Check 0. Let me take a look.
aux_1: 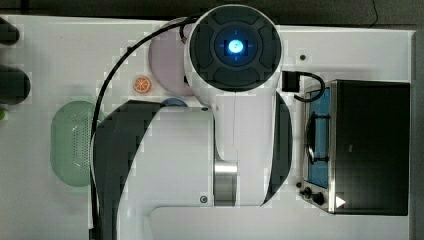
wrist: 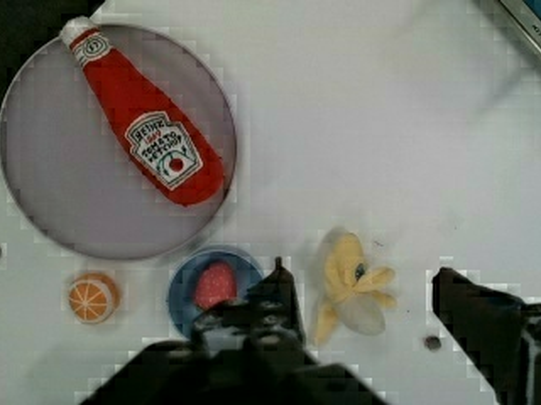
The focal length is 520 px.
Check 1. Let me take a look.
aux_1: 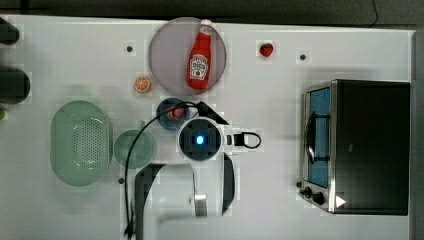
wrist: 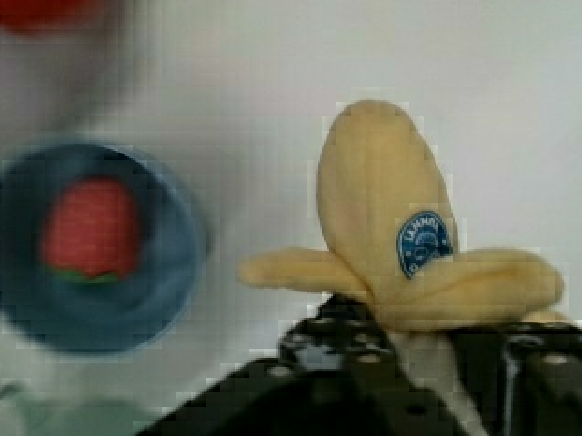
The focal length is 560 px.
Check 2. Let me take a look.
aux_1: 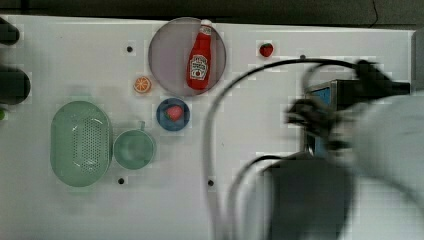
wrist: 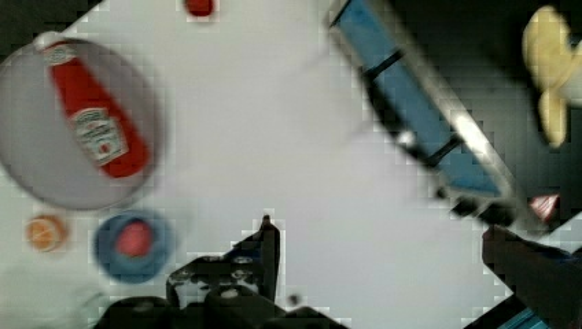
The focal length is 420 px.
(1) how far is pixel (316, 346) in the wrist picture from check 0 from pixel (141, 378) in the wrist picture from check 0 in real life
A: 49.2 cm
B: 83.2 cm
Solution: A
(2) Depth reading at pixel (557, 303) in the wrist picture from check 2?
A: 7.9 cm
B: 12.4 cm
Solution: B
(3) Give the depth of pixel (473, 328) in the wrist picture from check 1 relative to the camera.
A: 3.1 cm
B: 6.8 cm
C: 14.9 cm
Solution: C
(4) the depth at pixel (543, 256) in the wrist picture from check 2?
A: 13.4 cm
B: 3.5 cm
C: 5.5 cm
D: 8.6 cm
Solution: A
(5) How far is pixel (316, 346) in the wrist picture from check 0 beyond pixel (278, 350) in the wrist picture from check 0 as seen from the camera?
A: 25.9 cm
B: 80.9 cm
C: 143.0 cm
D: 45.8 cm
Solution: D
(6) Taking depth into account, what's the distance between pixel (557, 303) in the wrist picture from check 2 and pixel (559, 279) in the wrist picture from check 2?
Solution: 0.8 cm.
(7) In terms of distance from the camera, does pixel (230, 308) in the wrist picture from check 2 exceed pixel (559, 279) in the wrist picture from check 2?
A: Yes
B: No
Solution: B
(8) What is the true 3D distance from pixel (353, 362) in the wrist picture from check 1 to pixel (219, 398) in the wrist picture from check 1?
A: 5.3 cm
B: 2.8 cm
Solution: B
